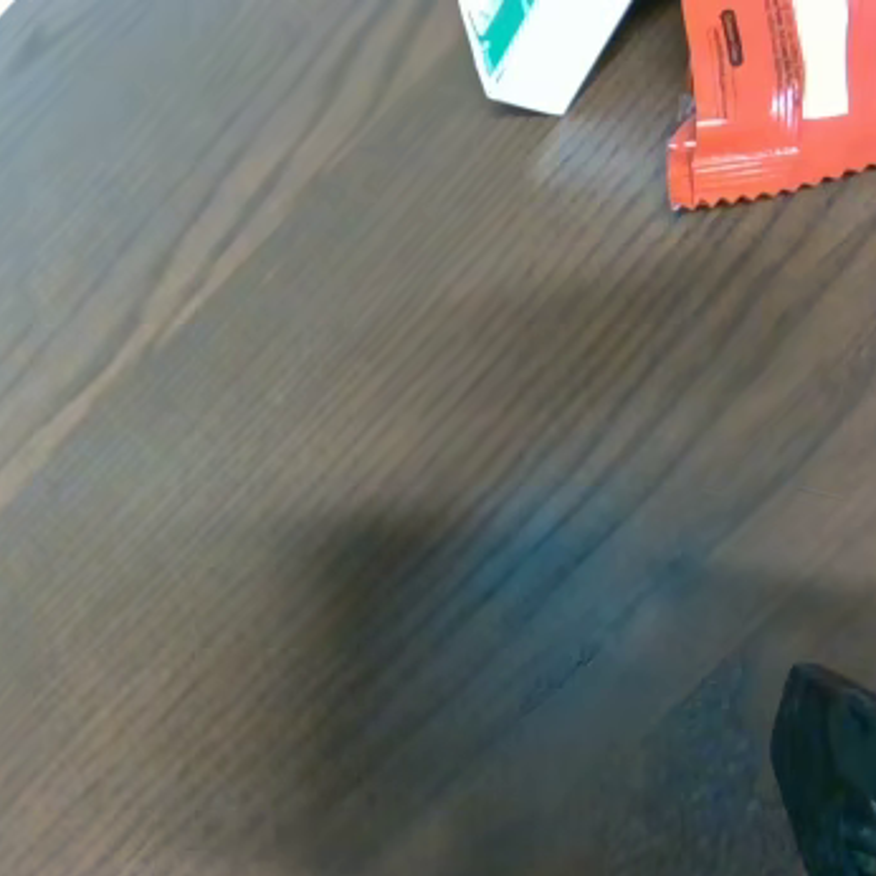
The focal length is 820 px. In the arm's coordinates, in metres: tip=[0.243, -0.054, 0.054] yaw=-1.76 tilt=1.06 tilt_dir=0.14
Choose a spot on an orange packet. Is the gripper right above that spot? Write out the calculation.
Orange packet: at (808, 74)
Where the gripper would land: (538, 819)
Gap right in the picture ≈ 0.078 m
Gap up in the picture ≈ 0.132 m
Picture right, in the arm's axes = (cos(yaw), sin(yaw)) = (cos(-1.76), sin(-1.76)) = (-0.188, -0.982)
Picture up, in the arm's axes = (-sin(yaw), cos(yaw)) = (0.982, -0.188)
Move = gap right * picture right + gap up * picture up = 0.078 * (-0.188, -0.982) + 0.132 * (0.982, -0.188) = (0.115, -0.101) m
Target = tip + move = (0.243, -0.054) + (0.115, -0.101) = (0.358, -0.155) m
Length of the move = sqrt(0.115^2 + (-0.101)^2) = 0.153 m
Lined up (within 0.02 m)? 0.153 >= 0.02, so no
